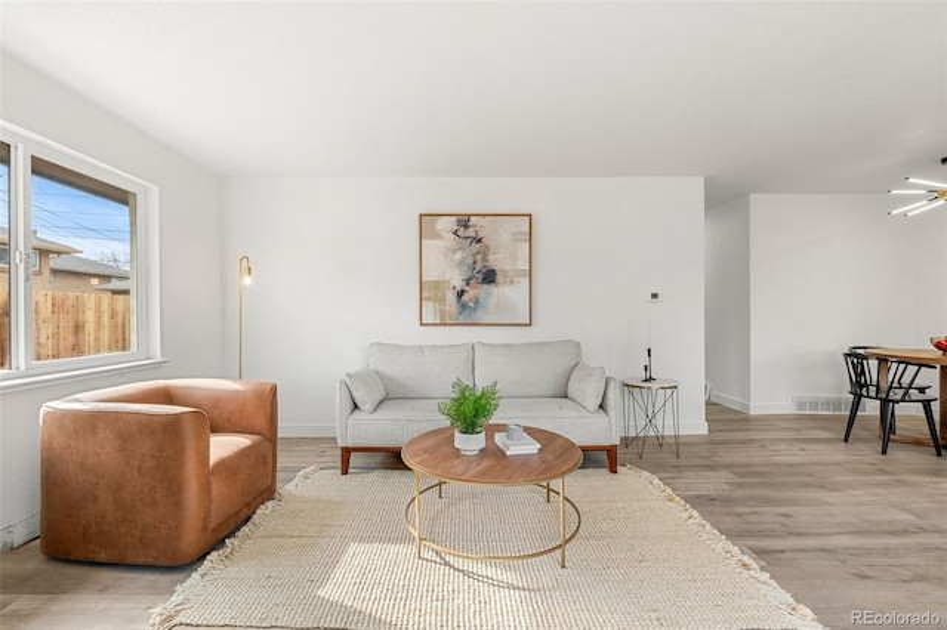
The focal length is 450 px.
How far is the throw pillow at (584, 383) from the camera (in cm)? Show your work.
Opposite edges: (586, 363), (587, 411)
Physical size ≈ 35.8 cm
Apparent size = √((587 - 586)² + (411 - 363)²) = 48 px
Distance = focal length × physical size / apparent size = 450 × 35.8 / 48 = 335.6 cm
